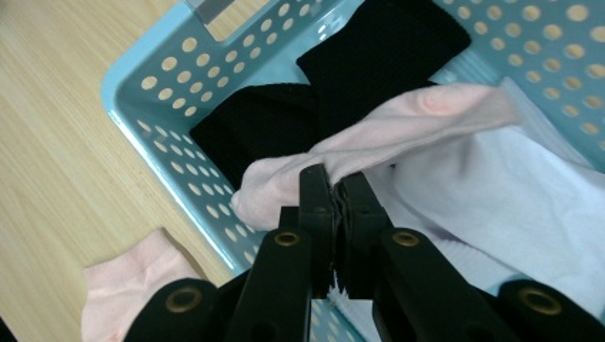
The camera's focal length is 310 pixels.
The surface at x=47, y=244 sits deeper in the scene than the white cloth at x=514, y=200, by 6 cm.
